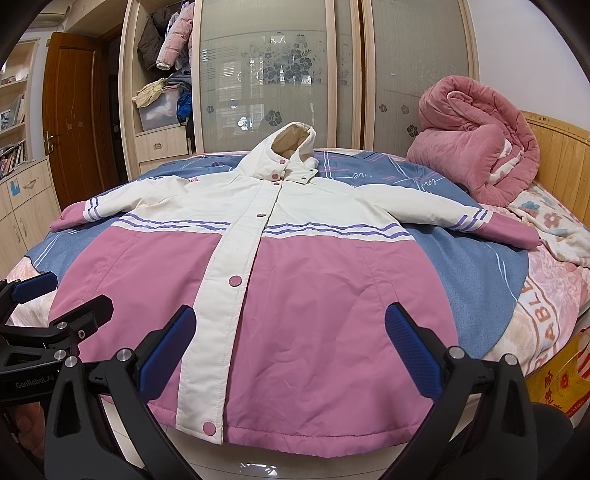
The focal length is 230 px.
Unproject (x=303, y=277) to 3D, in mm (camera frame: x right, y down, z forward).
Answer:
(12, 39, 247)

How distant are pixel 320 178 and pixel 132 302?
20.10 inches

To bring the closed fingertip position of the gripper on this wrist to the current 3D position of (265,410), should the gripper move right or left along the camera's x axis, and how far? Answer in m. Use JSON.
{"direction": "left", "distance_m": 0.024}

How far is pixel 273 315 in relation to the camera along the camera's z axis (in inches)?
8.50

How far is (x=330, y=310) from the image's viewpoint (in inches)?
8.48

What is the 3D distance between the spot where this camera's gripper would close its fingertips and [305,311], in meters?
0.093

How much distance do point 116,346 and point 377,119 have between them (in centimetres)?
140.7

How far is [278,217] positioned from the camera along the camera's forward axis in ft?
1.255

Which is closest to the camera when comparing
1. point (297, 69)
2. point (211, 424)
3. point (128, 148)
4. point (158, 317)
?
point (211, 424)

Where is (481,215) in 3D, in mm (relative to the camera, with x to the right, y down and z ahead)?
(440, -60, 393)

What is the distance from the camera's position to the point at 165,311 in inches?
8.10

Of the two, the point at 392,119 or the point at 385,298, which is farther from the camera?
the point at 392,119

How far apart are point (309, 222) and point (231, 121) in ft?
3.593

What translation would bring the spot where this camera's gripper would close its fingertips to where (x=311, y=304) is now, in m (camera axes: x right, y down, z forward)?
(0.018, 0.026, 0.091)

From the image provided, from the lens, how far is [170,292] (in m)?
0.224

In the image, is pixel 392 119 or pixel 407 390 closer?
pixel 407 390

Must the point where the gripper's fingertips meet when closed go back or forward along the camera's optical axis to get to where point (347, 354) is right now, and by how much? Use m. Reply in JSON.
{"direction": "forward", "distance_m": 0.055}

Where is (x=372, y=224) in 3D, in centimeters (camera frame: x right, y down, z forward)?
(12.7, -2.7, 34.5)

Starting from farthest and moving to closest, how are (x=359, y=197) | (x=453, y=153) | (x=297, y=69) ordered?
(x=297, y=69) → (x=453, y=153) → (x=359, y=197)

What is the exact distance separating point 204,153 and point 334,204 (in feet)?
3.584

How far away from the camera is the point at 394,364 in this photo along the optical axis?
169 millimetres

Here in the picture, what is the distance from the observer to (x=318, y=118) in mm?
1125

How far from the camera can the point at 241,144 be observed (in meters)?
1.216

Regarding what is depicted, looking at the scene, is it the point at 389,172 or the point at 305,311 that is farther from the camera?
the point at 389,172

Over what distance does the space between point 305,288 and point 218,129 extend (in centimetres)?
124.3

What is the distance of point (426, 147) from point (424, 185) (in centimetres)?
32.3

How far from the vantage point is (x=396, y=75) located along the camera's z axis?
3.110 ft
